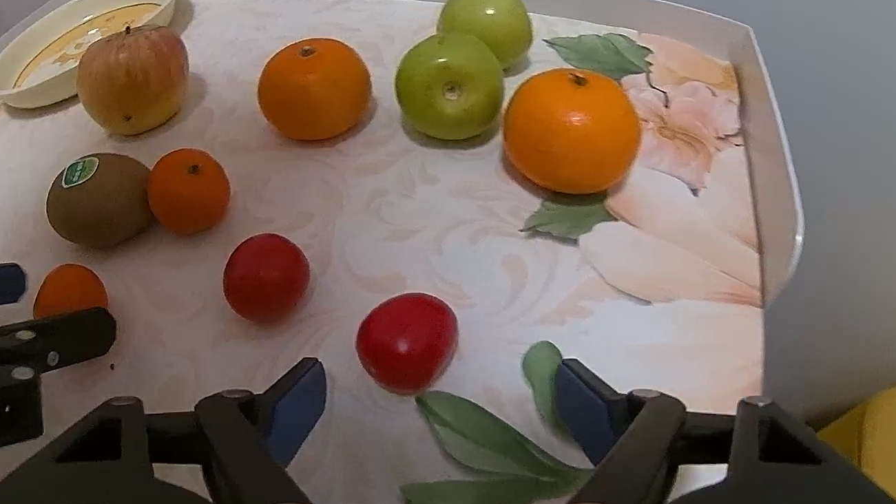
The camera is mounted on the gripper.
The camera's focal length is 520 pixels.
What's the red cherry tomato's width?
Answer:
3.4 centimeters
